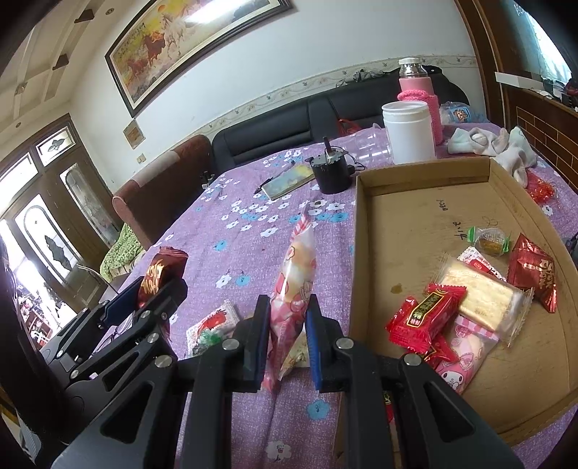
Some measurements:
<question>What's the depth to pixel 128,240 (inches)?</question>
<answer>78.3 in</answer>
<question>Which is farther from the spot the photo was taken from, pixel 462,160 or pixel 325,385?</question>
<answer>pixel 462,160</answer>
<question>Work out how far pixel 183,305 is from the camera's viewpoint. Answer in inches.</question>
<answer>11.1 in</answer>
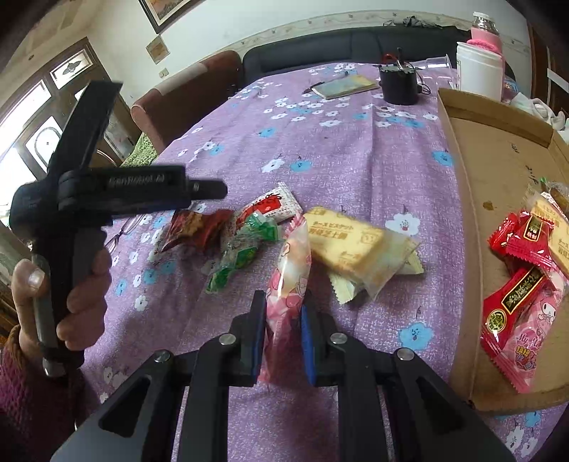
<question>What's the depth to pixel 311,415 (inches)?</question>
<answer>3.5 in</answer>
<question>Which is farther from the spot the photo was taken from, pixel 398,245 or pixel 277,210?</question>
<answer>pixel 277,210</answer>
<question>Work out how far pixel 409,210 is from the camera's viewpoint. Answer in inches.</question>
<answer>5.6 in</answer>
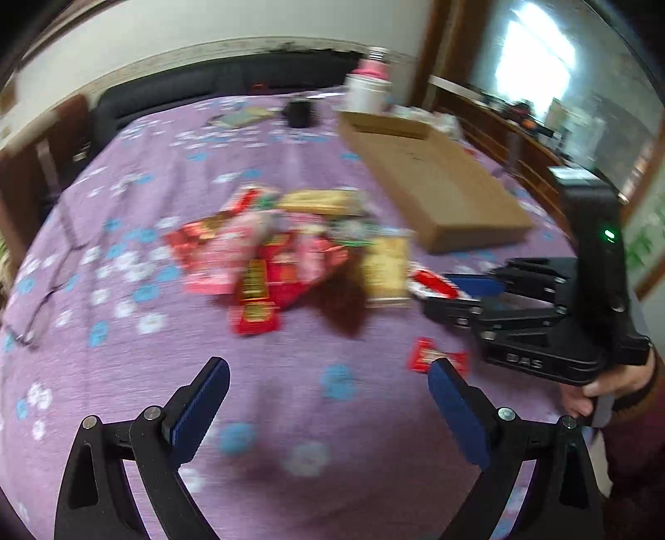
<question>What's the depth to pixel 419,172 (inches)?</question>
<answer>13.5 in</answer>
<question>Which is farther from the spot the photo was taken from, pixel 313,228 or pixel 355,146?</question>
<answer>pixel 355,146</answer>
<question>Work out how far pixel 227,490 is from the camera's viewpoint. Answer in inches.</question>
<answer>4.1 in</answer>
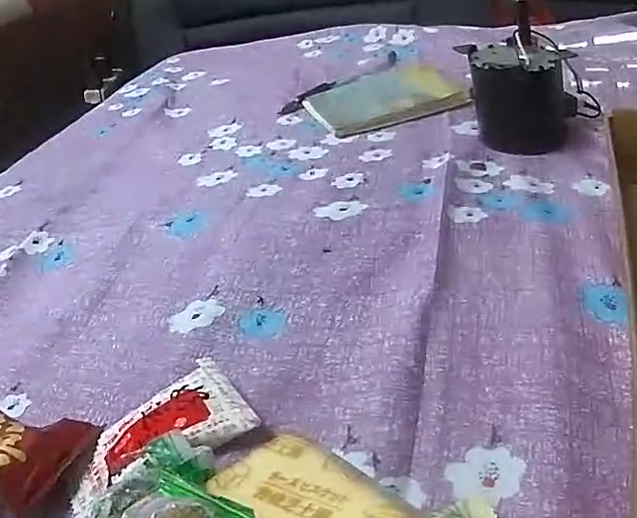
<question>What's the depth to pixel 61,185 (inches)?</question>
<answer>17.3 in</answer>
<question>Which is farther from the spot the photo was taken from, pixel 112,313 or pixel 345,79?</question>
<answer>pixel 345,79</answer>
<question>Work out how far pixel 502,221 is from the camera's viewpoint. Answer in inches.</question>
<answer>11.3 in</answer>
